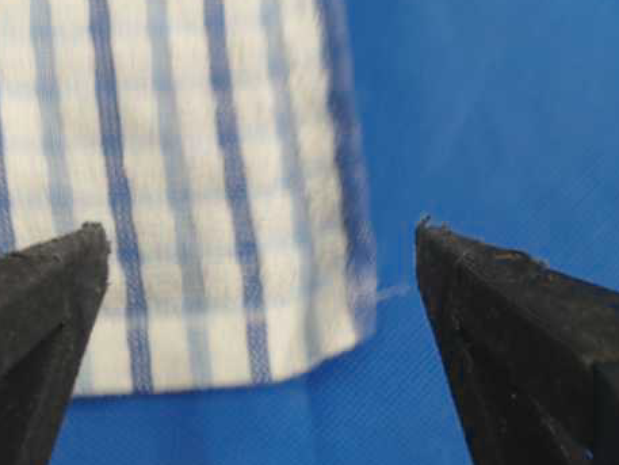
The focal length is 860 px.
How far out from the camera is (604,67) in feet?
0.69

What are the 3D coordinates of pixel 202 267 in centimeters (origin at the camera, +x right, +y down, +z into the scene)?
(-2.4, 0.8, 19.1)

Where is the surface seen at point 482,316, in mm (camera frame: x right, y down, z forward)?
(25, 12, 129)

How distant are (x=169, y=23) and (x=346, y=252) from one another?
66 millimetres

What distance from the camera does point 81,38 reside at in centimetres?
18.9

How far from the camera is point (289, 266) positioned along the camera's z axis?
0.20 meters

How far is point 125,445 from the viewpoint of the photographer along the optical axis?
0.616ft

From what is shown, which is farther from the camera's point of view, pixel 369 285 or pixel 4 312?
pixel 369 285

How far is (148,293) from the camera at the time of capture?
0.621 feet

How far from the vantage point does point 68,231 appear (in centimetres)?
18.6

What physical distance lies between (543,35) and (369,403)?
0.10 metres

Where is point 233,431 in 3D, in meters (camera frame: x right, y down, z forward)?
(-0.017, 0.044, 0.192)

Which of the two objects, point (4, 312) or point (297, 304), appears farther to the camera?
point (297, 304)

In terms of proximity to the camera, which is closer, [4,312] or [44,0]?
[4,312]

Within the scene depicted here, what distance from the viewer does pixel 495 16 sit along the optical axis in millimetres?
207

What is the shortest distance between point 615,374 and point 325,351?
0.353 feet

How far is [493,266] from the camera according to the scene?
0.13m

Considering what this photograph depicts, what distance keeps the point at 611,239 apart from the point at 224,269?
0.303ft

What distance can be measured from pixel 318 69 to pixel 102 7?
0.167 ft

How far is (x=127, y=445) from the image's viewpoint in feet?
0.62

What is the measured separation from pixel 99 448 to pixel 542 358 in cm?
11.4
